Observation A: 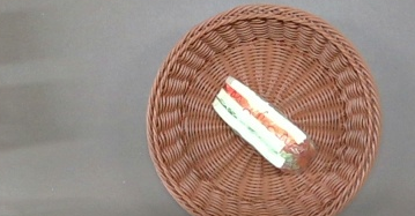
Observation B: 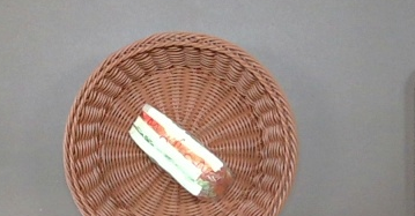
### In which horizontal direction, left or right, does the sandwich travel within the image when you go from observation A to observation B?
Left.

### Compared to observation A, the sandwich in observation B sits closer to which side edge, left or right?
Left.

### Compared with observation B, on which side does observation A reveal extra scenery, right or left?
Left.

